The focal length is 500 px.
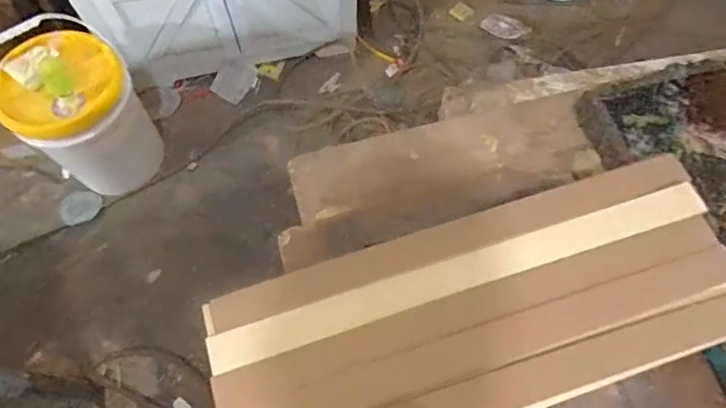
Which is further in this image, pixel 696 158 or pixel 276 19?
pixel 276 19

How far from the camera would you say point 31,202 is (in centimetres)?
148.9

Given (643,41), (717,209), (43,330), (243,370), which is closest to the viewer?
(243,370)

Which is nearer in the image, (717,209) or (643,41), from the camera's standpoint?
(717,209)

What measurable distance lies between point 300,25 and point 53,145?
73.6cm

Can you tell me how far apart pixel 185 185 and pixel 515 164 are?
1.028 m

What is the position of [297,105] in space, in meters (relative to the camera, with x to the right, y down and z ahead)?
(-0.201, -0.303, 1.546)

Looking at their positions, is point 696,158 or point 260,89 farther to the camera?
point 260,89

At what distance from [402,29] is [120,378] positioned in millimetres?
1324

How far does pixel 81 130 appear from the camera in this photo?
123.6 centimetres

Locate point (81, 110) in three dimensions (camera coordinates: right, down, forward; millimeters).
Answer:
(-664, -221, 1188)

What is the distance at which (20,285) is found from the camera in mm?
1430

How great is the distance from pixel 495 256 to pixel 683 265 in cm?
20.8

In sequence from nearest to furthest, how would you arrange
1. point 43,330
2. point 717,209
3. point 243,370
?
point 243,370 → point 717,209 → point 43,330

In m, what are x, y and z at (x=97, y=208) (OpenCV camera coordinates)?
(-0.777, 0.012, 1.474)

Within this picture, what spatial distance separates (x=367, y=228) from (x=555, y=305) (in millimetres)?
269

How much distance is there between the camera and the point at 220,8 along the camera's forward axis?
1387 millimetres

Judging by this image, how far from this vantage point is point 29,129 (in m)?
1.171

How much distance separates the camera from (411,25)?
1.657 m

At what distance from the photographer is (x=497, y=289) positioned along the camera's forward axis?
563 mm

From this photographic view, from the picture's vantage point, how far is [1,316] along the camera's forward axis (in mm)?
1402

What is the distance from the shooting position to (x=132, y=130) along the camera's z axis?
4.430 feet

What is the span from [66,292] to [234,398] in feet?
3.776
